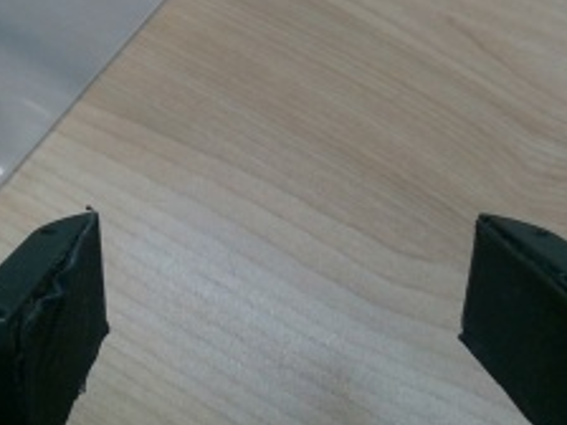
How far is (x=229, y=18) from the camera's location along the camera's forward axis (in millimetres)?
207

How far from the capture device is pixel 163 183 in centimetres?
17.6

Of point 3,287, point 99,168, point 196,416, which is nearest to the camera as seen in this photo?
point 3,287

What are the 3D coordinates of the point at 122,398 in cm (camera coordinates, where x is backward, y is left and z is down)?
(-14.8, 4.4, 5.1)

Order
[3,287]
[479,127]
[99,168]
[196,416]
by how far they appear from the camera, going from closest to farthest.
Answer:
[3,287]
[196,416]
[99,168]
[479,127]

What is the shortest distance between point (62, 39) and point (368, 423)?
16.6 centimetres

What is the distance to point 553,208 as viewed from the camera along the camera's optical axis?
18.7 centimetres

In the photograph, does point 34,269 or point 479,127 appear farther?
point 479,127

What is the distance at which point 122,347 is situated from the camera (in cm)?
15.4

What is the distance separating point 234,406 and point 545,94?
0.507 ft

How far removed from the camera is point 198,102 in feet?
0.624

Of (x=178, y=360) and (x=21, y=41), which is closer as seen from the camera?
(x=178, y=360)

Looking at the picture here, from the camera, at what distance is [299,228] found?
175mm

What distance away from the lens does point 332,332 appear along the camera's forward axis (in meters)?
0.162

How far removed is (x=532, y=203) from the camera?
0.613 feet

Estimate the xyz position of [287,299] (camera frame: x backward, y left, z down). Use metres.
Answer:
(-0.165, -0.001, 0.026)

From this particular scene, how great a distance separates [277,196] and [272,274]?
27 millimetres

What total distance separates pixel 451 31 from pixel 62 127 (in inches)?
5.84

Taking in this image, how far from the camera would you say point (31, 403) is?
2.60 inches

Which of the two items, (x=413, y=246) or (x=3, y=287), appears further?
(x=413, y=246)

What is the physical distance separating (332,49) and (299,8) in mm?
23

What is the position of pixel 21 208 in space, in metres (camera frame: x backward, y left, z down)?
(-0.167, 0.083, -0.001)

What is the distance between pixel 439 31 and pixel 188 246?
0.127m
